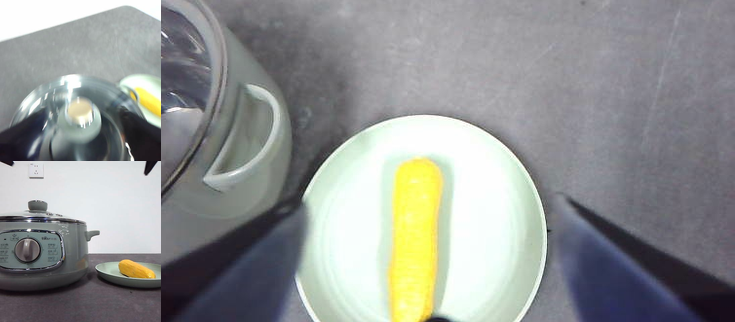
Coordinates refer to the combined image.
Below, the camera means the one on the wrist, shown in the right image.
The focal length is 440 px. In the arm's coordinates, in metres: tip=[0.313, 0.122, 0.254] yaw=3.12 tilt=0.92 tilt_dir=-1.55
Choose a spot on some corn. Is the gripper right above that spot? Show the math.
Corn: at (414, 242)
Going straight down, the gripper lands at: (445, 316)
Offset right in the picture: about -0.021 m
Offset up in the picture: about 0.046 m
Picture right, in the arm's axes = (cos(yaw), sin(yaw)) = (cos(3.12), sin(3.12)) = (-1.000, 0.022)
Picture up, in the arm's axes = (-sin(yaw), cos(yaw)) = (-0.022, -1.000)
Move = offset right * picture right + offset up * picture up = -0.021 * (-1.000, 0.022) + 0.046 * (-0.022, -1.000) = (0.020, -0.046) m
New position = tip + move = (0.313, 0.122) + (0.020, -0.046) = (0.333, 0.076) m
Distance to move = sqrt(0.020^2 + (-0.046)^2) = 0.050 m
Lined up (within 0.02 m)? 0.050 >= 0.02, so no
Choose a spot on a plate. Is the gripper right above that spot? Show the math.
Plate: at (502, 198)
Going straight down, the gripper lands at: (445, 316)
Offset right in the picture: about 0.050 m
Offset up in the picture: about 0.089 m
Picture right, in the arm's axes = (cos(yaw), sin(yaw)) = (cos(3.12), sin(3.12)) = (-1.000, 0.022)
Picture up, in the arm's axes = (-sin(yaw), cos(yaw)) = (-0.022, -1.000)
Move = offset right * picture right + offset up * picture up = 0.050 * (-1.000, 0.022) + 0.089 * (-0.022, -1.000) = (-0.052, -0.088) m
New position = tip + move = (0.313, 0.122) + (-0.052, -0.088) = (0.261, 0.034) m
Distance to move = sqrt((-0.052)^2 + (-0.088)^2) = 0.102 m
Lined up (within 0.02 m)? 0.102 >= 0.02, so no
